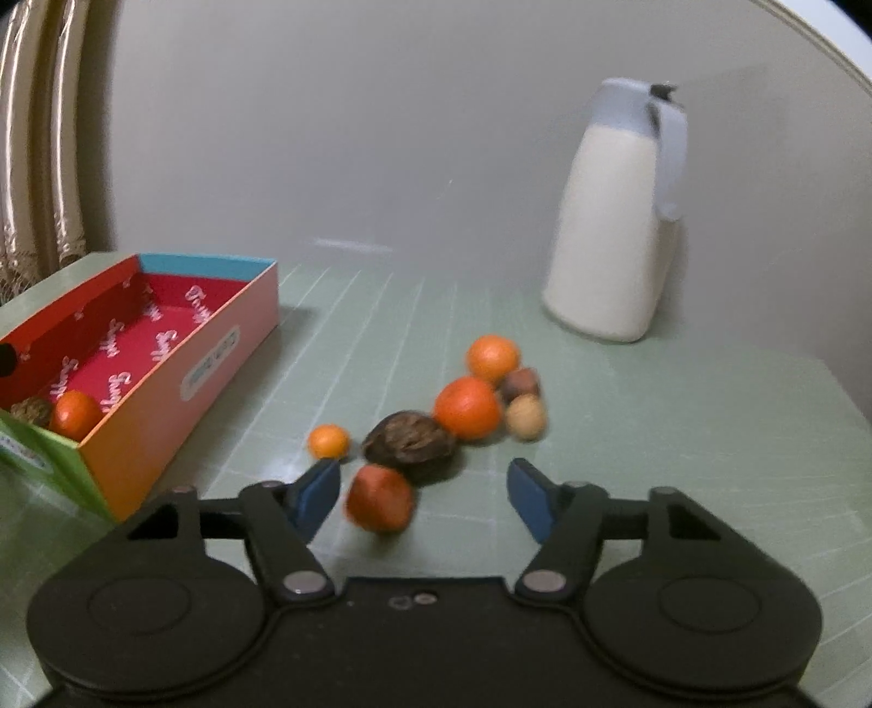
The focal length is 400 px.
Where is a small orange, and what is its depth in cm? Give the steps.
Position in the image: (467, 409)
Edges: (446, 386), (492, 432)
Apparent size = sqrt((492 - 446)^2 + (432 - 386)^2) = 65 px
Physical size: about 3.7 cm
Distance from the camera = focal length * physical size / apparent size = 400 * 3.7 / 65 = 22.8 cm
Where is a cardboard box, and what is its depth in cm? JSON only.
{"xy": [152, 335], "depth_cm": 29.1}
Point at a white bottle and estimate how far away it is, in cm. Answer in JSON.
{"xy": [619, 214], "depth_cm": 31.3}
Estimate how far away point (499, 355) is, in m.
0.275
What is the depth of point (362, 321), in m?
0.358
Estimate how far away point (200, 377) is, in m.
0.215
